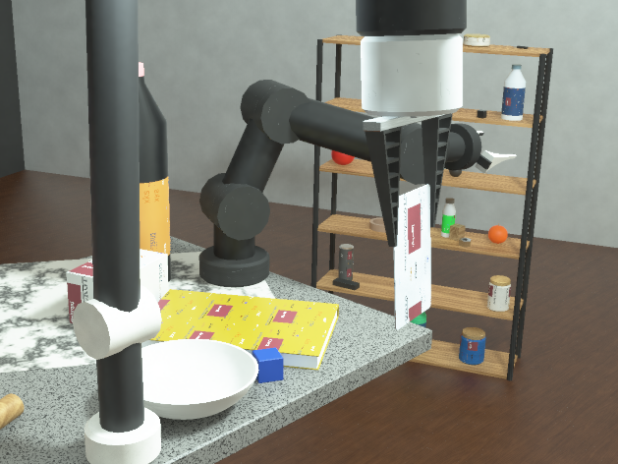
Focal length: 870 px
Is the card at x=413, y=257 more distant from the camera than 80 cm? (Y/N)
N
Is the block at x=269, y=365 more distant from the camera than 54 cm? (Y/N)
Y
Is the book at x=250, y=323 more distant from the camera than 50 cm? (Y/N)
Y
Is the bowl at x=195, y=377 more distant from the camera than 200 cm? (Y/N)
N
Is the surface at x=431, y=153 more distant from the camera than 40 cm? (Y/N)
Y
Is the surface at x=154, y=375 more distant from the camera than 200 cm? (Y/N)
N
